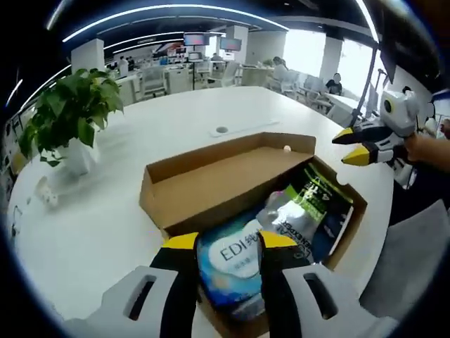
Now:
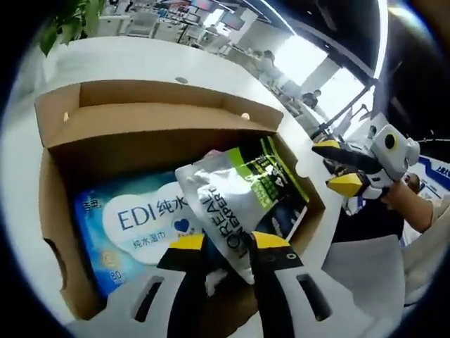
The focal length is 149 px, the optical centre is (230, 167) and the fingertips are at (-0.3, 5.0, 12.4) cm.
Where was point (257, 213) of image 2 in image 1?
[313, 225]
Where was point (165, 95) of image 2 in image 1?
[218, 154]
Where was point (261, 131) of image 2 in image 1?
[303, 162]
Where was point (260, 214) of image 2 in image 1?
[315, 226]
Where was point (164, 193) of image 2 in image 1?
[248, 230]
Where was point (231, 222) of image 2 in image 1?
[297, 237]
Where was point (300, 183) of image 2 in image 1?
[343, 190]
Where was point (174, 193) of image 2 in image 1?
[254, 228]
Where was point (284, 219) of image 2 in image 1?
[334, 223]
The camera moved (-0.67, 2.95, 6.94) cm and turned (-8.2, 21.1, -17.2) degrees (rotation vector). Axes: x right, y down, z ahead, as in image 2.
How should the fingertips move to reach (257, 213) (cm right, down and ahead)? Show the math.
Same point in image 1: (313, 225)
Lens distortion: too large to triangulate
Depth ≈ 14.0 cm
Right of the camera ≈ 2.7 cm
Down from the camera ≈ 4.5 cm
Offset = (right, down, depth) − fingertips = (2.7, 4.5, 14.0) − (-0.3, 5.0, 12.4) = (3.0, -0.5, 1.6) cm
Between the fingers? no
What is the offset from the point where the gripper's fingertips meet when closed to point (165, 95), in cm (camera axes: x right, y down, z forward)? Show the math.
Same point in image 1: (218, 154)
Lens distortion: too large to triangulate
Depth ≈ 22.1 cm
Right of the camera ≈ -11.3 cm
Down from the camera ≈ -12.7 cm
Offset = (right, down, depth) − fingertips = (-11.3, -12.7, 22.1) − (-0.3, 5.0, 12.4) = (-11.0, -17.7, 9.7) cm
Between the fingers? no
